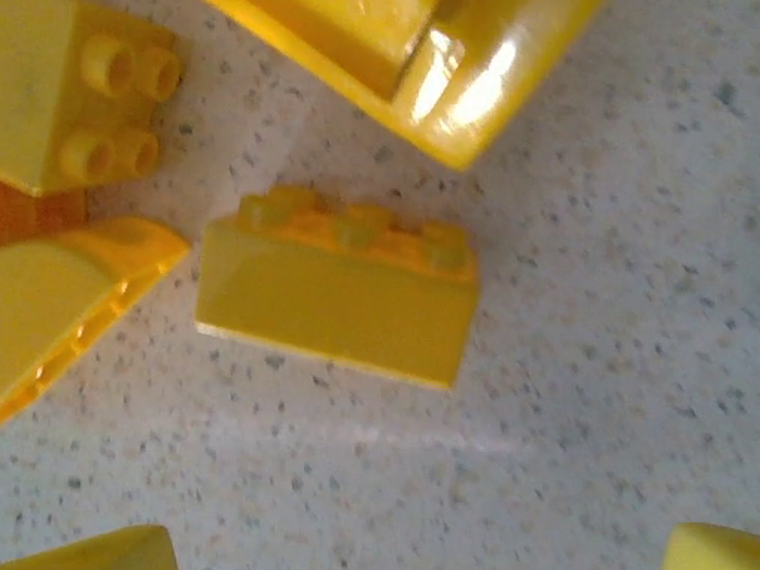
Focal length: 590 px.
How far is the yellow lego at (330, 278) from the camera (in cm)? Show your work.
Physical span ≈ 4.7 cm
Endpoints: (203, 249), (474, 311)
Apparent span = √((474 − 203)² + (311 − 249)²) = 278 px
Depth = focal length × physical span ÷ apparent span = 590 × 4.7 ÷ 278 = 10.0 cm
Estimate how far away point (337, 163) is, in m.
0.123
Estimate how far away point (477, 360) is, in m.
0.135
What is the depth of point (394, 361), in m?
0.103
